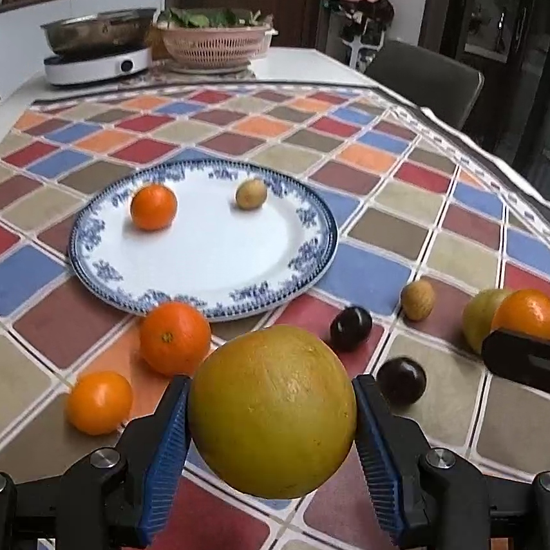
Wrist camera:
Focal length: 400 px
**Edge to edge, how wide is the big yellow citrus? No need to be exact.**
2 in

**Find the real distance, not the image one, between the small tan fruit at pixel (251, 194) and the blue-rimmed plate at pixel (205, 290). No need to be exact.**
4 in

